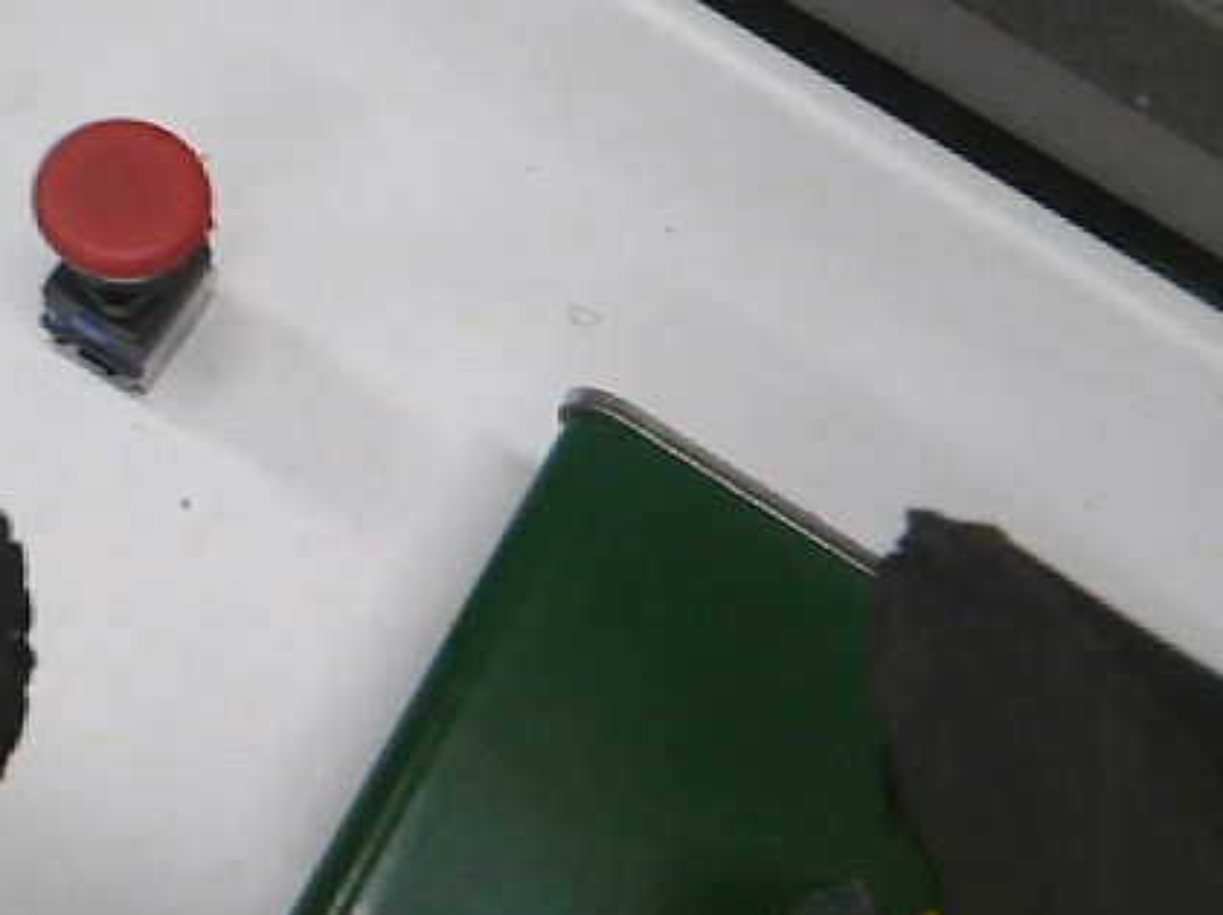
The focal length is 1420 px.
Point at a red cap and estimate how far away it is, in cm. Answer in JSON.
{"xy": [123, 190], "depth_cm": 30.8}
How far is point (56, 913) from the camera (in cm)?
31.6
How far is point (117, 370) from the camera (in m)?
0.358
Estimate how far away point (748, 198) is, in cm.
42.2
